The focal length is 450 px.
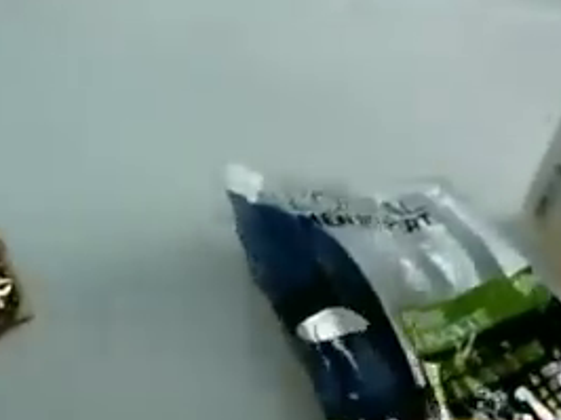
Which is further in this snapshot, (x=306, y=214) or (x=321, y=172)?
(x=321, y=172)

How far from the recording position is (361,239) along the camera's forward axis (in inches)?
6.69

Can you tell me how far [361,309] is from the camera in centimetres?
13.5

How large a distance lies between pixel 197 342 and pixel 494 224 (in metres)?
0.13

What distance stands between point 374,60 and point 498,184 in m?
0.14

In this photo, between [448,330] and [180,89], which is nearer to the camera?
[448,330]

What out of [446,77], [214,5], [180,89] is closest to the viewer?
[180,89]

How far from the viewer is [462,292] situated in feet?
0.50

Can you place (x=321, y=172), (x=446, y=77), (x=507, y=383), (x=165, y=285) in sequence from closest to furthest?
(x=507, y=383)
(x=165, y=285)
(x=321, y=172)
(x=446, y=77)

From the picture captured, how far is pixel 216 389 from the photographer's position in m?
0.13

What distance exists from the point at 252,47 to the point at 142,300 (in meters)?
0.21

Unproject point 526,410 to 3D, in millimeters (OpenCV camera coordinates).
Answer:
(76, 66, 118)

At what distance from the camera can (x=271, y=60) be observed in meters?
0.29

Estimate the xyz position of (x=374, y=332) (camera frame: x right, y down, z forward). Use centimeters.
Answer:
(2.8, 3.7, 13.0)

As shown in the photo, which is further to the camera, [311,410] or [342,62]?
[342,62]

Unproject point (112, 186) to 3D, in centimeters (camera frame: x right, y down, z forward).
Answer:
(-7.8, -1.1, 19.5)

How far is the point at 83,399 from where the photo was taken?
0.13m

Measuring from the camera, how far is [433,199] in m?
0.19

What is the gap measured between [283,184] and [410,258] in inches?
2.53

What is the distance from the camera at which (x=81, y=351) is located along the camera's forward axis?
0.14 m

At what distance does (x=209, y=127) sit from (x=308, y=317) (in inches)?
5.05

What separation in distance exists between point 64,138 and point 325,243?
0.16 metres

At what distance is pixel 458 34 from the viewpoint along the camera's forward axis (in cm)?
35.1
